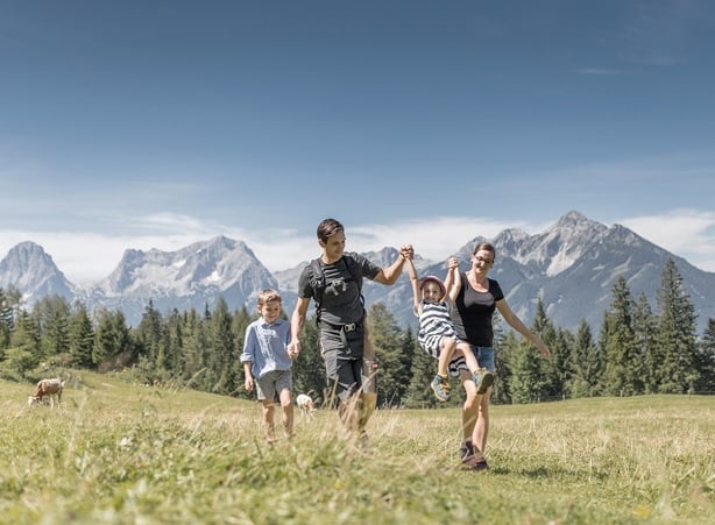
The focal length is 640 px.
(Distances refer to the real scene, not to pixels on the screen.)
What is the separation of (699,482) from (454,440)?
4.59 m

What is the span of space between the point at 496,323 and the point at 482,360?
214 ft

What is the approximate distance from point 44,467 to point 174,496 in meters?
1.40

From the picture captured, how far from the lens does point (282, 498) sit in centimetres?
390

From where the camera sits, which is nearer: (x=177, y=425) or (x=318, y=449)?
(x=318, y=449)

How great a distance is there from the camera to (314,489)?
436 cm

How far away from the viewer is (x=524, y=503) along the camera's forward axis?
16.6 feet

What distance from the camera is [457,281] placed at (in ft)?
28.1

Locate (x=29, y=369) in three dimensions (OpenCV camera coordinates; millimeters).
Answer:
(-28329, 9259, 55031)

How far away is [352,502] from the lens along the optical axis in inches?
163

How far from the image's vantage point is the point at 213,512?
356 centimetres

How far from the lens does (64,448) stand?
213 inches

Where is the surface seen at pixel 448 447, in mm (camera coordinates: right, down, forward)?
(1431, 2899, 9969)

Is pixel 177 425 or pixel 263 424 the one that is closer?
pixel 177 425

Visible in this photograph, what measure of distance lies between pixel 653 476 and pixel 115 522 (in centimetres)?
672

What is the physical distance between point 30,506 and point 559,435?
11.4m

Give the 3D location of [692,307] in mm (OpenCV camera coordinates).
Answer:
(41666, 5652, 79250)

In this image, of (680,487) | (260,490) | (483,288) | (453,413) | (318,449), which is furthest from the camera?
(453,413)

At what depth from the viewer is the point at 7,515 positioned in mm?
3504

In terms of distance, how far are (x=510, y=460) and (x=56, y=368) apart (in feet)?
20.4

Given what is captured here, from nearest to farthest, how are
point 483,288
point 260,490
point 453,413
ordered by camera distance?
point 260,490, point 483,288, point 453,413

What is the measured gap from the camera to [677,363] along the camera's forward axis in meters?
79.9

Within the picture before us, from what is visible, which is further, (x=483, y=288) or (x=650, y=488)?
(x=483, y=288)
